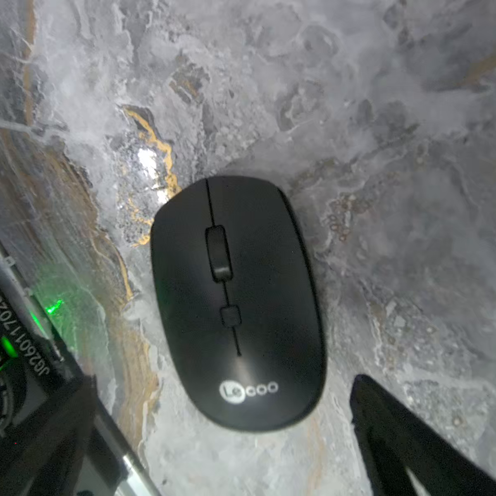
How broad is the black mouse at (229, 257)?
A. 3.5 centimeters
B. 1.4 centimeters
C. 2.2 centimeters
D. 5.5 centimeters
D.
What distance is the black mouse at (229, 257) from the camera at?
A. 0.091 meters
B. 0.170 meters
A.
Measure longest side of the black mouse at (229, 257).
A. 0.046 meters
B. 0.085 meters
B.
